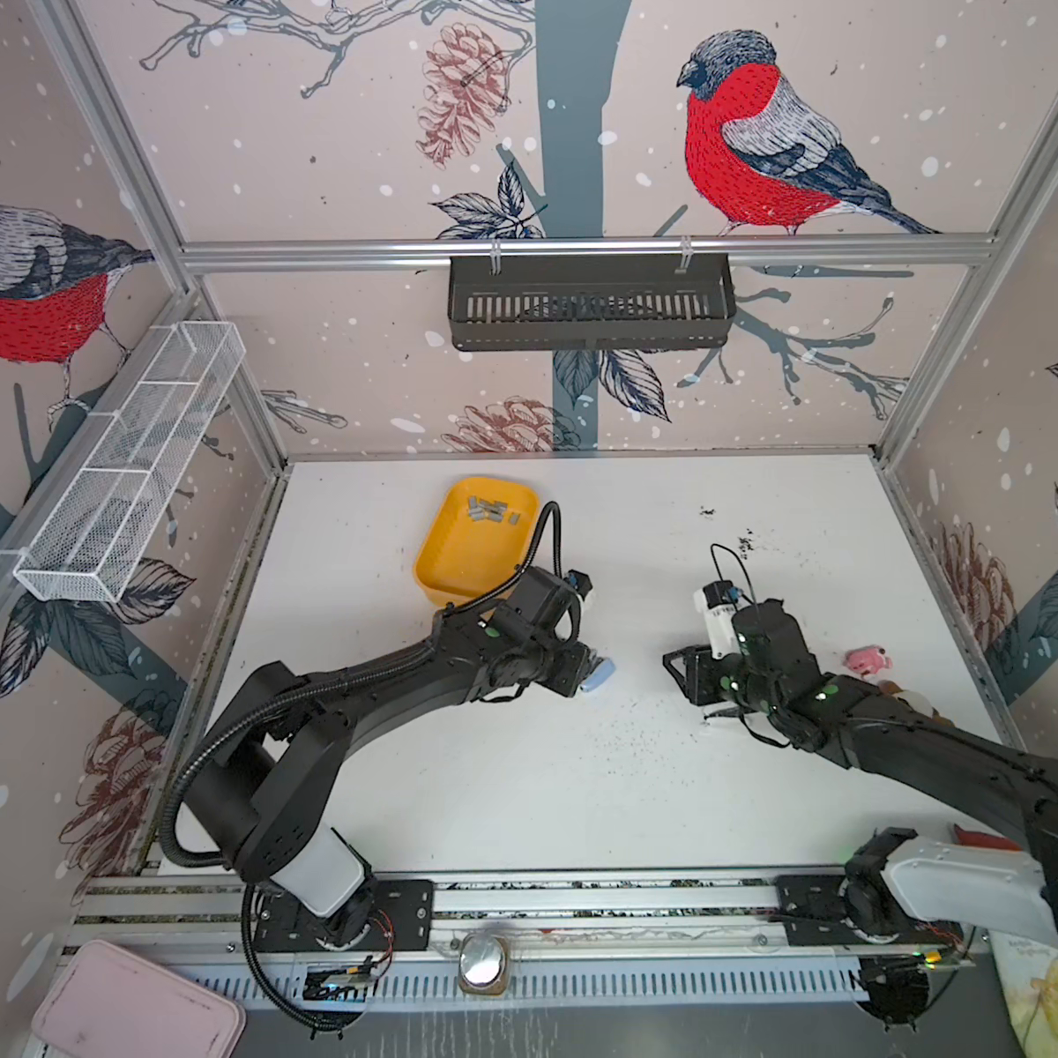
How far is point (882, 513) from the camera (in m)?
1.150
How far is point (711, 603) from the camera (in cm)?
79.3
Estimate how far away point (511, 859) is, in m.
0.793
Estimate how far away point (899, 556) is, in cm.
108.9
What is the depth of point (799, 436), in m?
1.251
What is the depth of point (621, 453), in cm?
127.9
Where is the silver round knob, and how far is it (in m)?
(480, 951), 0.633 m
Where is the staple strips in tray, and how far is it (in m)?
(478, 509), 1.147 m
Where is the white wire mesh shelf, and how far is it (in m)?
(128, 455), 0.801 m
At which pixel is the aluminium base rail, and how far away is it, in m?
(757, 936), 0.735 m
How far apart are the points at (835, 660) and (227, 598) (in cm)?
99.2
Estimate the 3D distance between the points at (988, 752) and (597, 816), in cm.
47.6
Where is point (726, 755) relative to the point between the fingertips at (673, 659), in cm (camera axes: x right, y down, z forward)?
7.2, 12.9, -0.4
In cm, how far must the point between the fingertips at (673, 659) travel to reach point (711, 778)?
16.3
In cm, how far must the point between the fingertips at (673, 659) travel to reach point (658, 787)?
16.7
